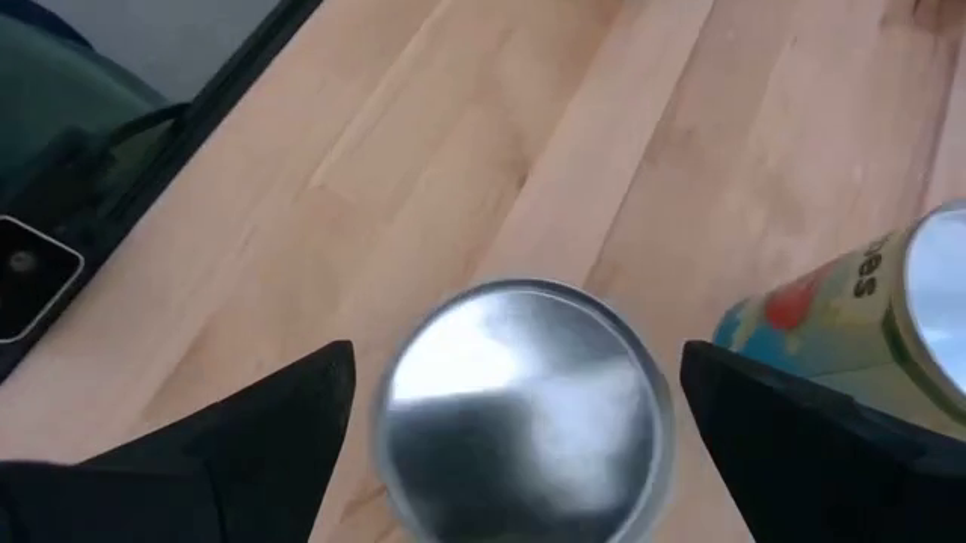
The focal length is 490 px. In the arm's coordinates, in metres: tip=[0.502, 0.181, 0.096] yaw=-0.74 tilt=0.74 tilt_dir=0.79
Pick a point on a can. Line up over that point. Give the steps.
Can: at (856, 326)
Spot straight below the gripper: (496, 411)
Error right in the picture ≈ 0.096 m
Error up in the picture ≈ 0.015 m
Picture right, in the arm's axes = (cos(yaw), sin(yaw)) = (cos(-0.74), sin(-0.74)) = (0.738, -0.674)
Picture up, in the arm's axes = (-sin(yaw), cos(yaw)) = (0.674, 0.738)
Move = error right × picture right + error up × picture up = 0.096 × (0.738, -0.674) + 0.015 × (0.674, 0.738) = (0.081, -0.054) m
Goal = tip + move = (0.502, 0.181) + (0.081, -0.054) = (0.583, 0.127) m
Length of the move = √(0.081² + (-0.054)²) = 0.097 m
Already lined up (within 0.02 m)? 0.097 ≥ 0.02, so no
